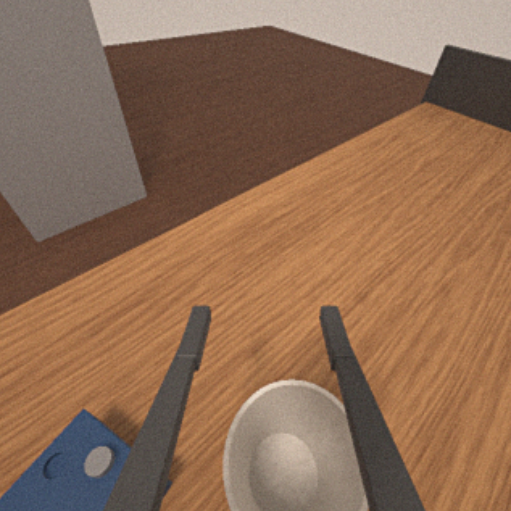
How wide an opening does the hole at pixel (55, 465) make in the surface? Roughly 1.3 cm.
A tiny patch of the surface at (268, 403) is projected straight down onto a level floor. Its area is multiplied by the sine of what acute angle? Roughly 9 degrees.
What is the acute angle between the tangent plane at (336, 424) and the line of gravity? Roughly 9 degrees.
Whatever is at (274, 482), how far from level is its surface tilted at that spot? Roughly 0 degrees.
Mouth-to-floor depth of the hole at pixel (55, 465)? Roughly 0.4 cm.
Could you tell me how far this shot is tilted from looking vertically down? Roughly 40 degrees.
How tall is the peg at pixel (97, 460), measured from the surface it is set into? Roughly 0.8 cm.
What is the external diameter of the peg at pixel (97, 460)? Roughly 1.5 cm.
